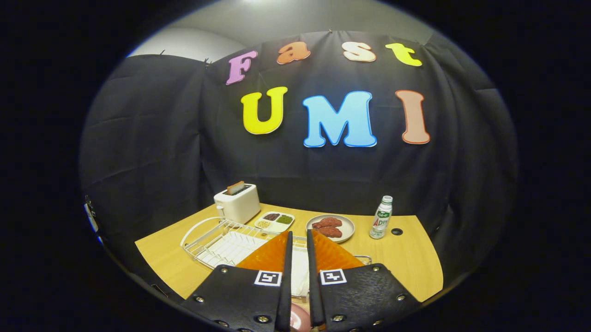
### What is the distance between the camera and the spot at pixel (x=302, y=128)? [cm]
Approximately 74.0 cm

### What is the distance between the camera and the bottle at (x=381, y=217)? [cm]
Approximately 45.3 cm

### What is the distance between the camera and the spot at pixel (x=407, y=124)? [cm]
Approximately 54.0 cm

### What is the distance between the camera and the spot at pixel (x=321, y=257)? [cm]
Approximately 8.5 cm

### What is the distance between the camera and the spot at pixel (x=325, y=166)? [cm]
Approximately 73.0 cm

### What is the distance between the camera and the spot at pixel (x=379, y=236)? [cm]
Approximately 47.2 cm

